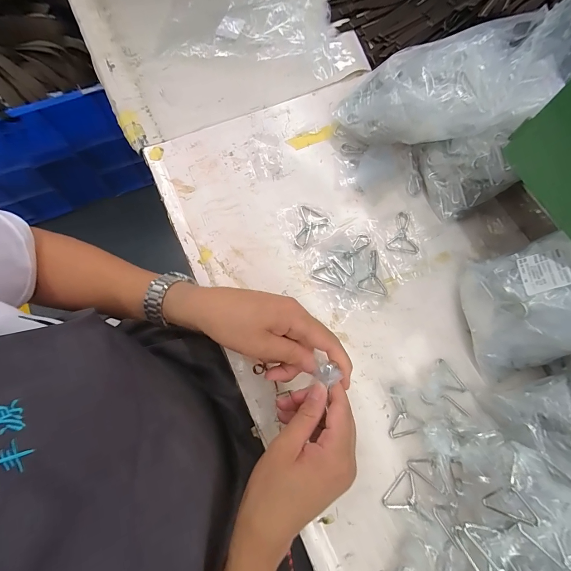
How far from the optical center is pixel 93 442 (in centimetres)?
21.6

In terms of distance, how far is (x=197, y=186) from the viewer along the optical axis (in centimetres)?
47.6

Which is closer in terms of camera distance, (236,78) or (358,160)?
(358,160)

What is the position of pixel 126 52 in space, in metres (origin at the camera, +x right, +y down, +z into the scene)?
(-0.275, -0.403, 0.545)

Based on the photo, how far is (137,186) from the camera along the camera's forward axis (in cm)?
128.3

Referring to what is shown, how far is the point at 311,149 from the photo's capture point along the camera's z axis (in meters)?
0.50

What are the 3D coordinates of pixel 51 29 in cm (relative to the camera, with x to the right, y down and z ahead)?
(-81.2, -88.9, 109.6)

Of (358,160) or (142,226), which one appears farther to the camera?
(142,226)

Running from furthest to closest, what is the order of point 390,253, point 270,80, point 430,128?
point 270,80, point 390,253, point 430,128

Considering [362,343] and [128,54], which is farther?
[128,54]

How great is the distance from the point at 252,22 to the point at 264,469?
0.70 m

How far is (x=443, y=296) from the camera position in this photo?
1.438 ft

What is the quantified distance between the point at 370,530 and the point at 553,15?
0.61 meters

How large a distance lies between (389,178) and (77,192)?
1207mm

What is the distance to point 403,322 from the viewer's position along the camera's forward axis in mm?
426

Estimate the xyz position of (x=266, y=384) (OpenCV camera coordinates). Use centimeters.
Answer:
(-2.3, 12.1, 38.7)

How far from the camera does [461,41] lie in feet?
1.20

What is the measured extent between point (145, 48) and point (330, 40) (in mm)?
326

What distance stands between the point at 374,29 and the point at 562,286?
1.819ft

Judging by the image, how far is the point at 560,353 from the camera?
338 mm

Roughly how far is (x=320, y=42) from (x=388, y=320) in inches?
19.76

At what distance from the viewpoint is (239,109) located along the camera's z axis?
0.52 m

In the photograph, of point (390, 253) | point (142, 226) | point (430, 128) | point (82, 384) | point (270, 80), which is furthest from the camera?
point (142, 226)
